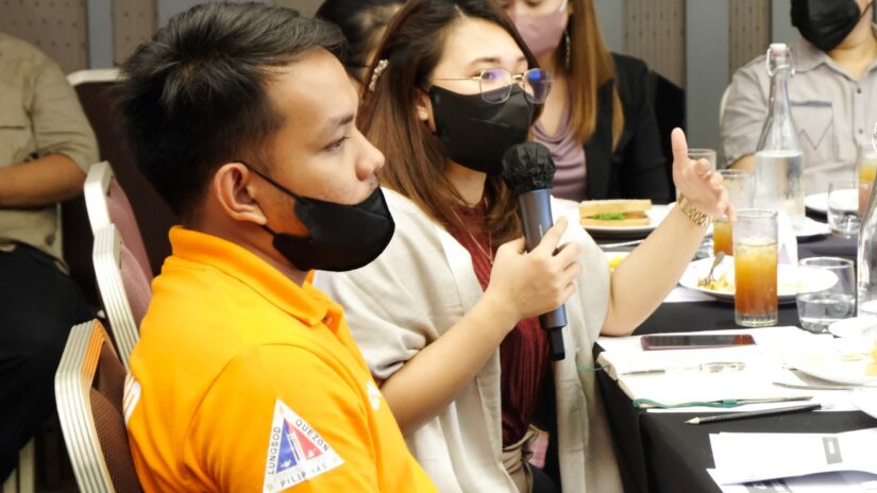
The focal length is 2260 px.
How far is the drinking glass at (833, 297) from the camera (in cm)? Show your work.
Opposite edges: (823, 256), (823, 332)
Physical size ≈ 10.7 cm
Size in pixels = 332 - 256 = 76 px
Depth = focal length * physical size / size in pixels = 2260 * 10.7 / 76 = 318.2 cm
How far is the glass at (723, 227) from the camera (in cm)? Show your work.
Opposite edges: (737, 169), (728, 255)
Physical size ≈ 13.7 cm
Size in pixels = sqrt((737 - 728)^2 + (255 - 169)^2) = 86 px
Depth = focal length * physical size / size in pixels = 2260 * 13.7 / 86 = 360.0 cm
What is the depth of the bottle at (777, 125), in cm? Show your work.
Opposite edges: (785, 44), (793, 226)
Physical size ≈ 30.9 cm
Size in pixels = sqrt((793 - 785)^2 + (226 - 44)^2) = 182 px
Depth = focal length * physical size / size in pixels = 2260 * 30.9 / 182 = 383.7 cm
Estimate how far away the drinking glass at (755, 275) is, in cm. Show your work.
Opposite edges: (755, 208), (755, 327)
Physical size ≈ 16.7 cm
Size in pixels = 327 - 208 = 119 px
Depth = focal length * physical size / size in pixels = 2260 * 16.7 / 119 = 317.2 cm
